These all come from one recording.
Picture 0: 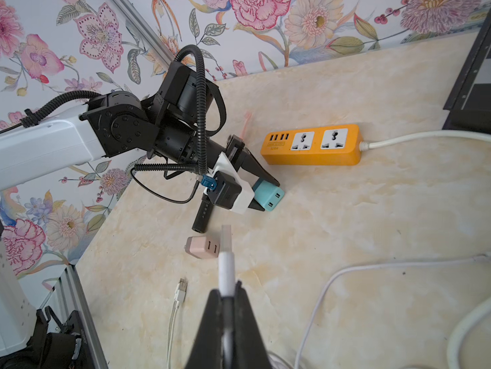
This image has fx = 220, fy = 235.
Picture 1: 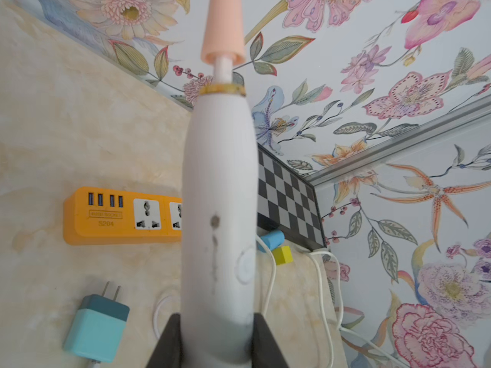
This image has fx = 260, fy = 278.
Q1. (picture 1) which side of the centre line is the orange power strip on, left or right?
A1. Left

